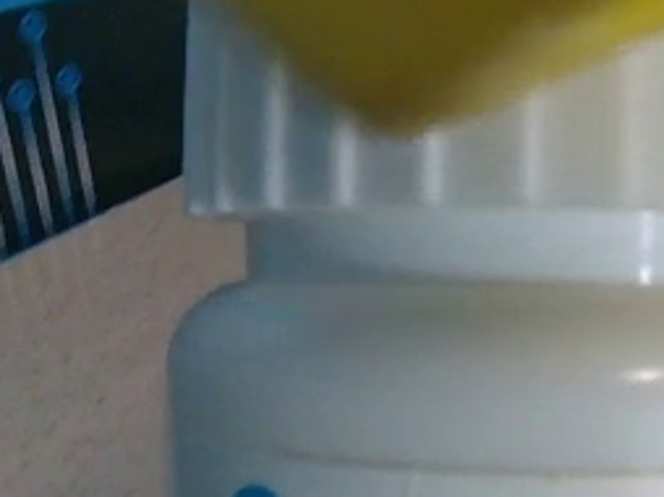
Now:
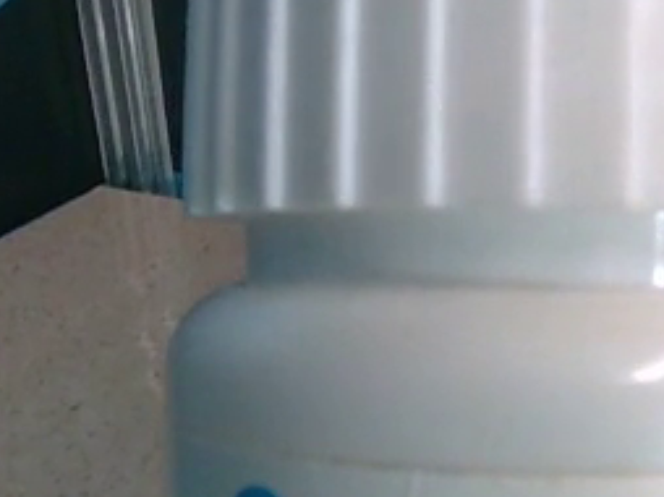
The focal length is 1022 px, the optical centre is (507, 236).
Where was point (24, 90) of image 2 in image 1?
[170, 54]
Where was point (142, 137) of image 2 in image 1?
hidden
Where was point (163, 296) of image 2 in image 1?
hidden
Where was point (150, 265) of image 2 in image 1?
hidden
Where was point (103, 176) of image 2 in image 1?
hidden
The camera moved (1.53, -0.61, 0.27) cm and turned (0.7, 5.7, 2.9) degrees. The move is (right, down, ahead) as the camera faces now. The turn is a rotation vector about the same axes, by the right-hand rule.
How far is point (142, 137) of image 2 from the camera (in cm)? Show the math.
In image 1: hidden, so can't triangulate
Estimated depth ≈ 77.9 cm
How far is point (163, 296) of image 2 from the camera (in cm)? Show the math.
In image 1: hidden, so can't triangulate
Estimated depth ≈ 60.5 cm
